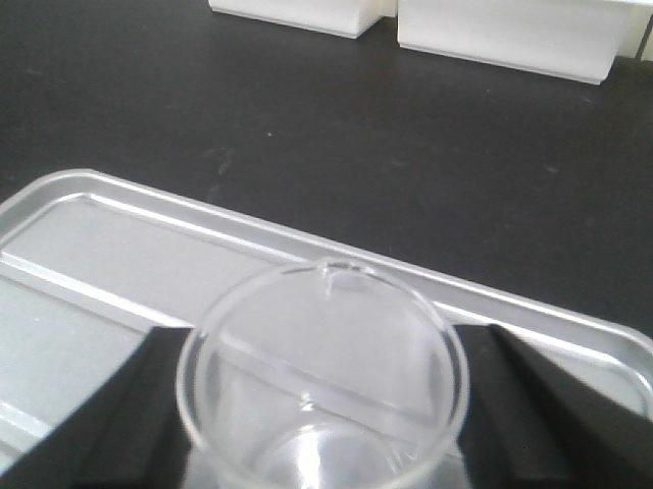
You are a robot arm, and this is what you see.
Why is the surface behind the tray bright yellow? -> It isn't yellow; it's dark, nearly black.
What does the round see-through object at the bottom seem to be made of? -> Clear plastic or glass
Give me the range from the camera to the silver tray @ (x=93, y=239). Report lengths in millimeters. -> approximately 190 millimeters
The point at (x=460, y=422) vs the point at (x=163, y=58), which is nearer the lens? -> the point at (x=460, y=422)
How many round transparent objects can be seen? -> One
